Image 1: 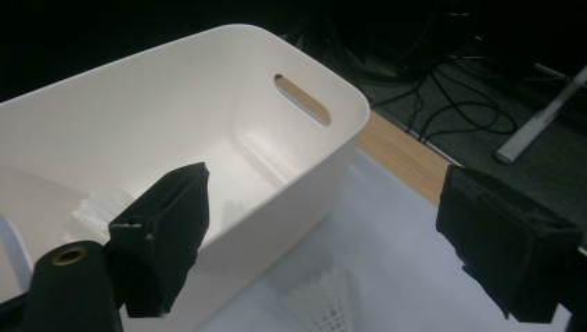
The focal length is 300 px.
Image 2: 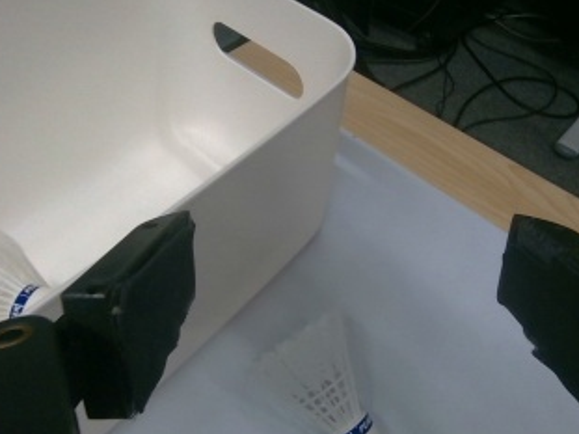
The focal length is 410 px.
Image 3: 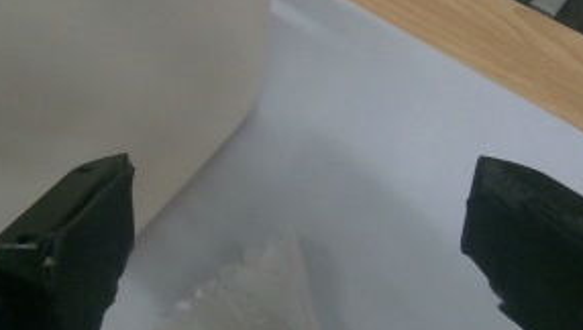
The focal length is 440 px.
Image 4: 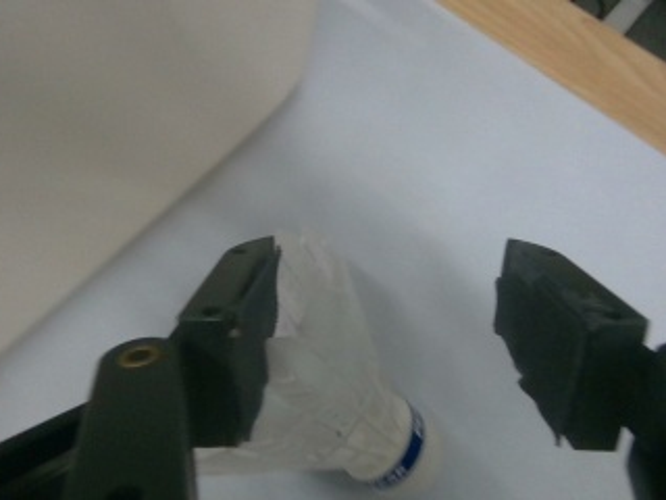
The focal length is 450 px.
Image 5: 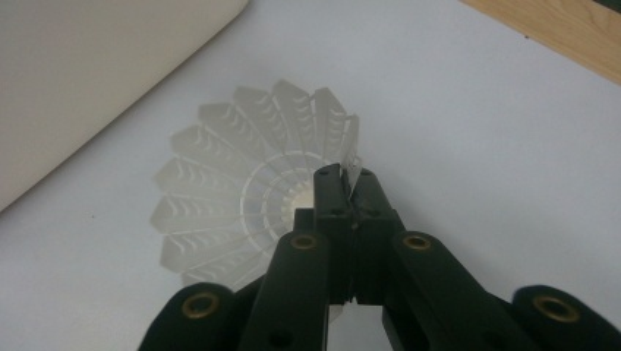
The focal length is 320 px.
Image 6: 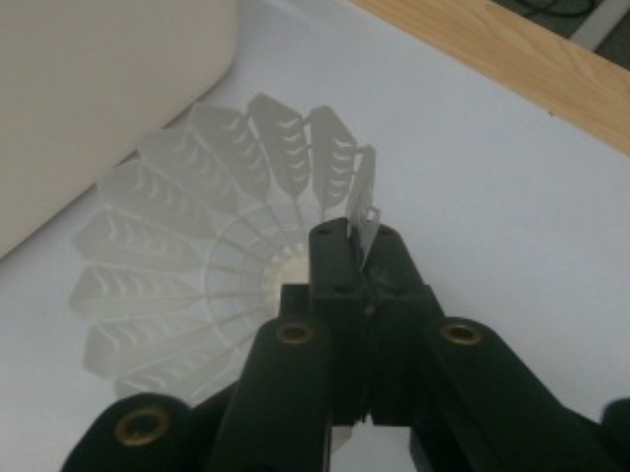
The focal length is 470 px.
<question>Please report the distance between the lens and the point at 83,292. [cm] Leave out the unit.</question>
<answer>15.1</answer>
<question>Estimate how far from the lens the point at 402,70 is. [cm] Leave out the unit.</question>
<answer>28.2</answer>
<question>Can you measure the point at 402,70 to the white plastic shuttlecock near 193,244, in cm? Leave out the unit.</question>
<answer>18.2</answer>
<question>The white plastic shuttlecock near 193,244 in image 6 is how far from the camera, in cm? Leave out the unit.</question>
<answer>16.7</answer>
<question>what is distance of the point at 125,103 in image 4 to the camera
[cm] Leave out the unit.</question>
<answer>10.2</answer>
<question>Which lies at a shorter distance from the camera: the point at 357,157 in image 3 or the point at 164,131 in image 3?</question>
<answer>point at 164,131 in image 3</answer>
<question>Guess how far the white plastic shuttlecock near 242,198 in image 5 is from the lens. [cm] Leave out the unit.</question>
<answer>16.4</answer>
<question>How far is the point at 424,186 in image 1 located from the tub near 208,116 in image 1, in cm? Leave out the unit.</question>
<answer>28.8</answer>
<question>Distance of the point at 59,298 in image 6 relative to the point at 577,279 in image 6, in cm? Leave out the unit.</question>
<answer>24.0</answer>
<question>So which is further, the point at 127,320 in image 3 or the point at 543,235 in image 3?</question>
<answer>point at 127,320 in image 3</answer>
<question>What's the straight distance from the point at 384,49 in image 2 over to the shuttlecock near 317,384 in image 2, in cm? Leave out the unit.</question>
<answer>145.1</answer>
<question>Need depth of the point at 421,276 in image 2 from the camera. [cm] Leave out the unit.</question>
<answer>28.3</answer>
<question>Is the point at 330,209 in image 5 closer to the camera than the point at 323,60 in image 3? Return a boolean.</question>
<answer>true</answer>
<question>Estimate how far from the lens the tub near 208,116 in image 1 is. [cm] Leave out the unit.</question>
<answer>35.0</answer>
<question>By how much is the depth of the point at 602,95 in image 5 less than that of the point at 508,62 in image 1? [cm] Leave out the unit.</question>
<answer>130.1</answer>
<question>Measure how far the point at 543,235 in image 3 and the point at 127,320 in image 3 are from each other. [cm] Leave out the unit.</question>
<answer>14.9</answer>
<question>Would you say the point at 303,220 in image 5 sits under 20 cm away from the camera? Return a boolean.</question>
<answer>true</answer>
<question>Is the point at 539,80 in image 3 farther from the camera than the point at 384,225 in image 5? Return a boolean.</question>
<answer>true</answer>
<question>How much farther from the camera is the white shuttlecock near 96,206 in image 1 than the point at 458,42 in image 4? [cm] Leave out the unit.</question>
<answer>3.8</answer>
